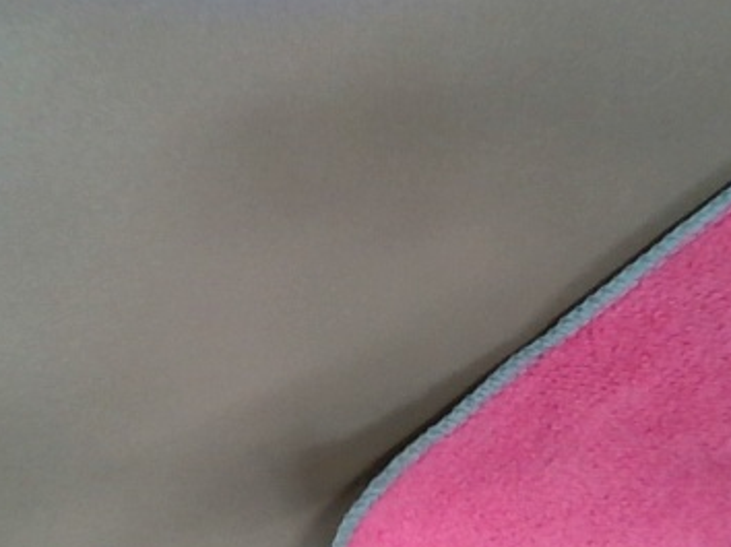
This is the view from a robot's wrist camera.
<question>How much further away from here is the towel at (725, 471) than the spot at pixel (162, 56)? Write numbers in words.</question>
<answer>Forty-four millimetres.</answer>
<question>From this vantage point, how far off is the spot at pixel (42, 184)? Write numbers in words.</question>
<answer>One hundred eighty-four millimetres.</answer>
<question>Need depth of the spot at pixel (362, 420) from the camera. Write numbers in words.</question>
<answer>Two hundred nine millimetres.</answer>
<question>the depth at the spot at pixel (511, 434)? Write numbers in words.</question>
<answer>Two hundred thirteen millimetres.</answer>
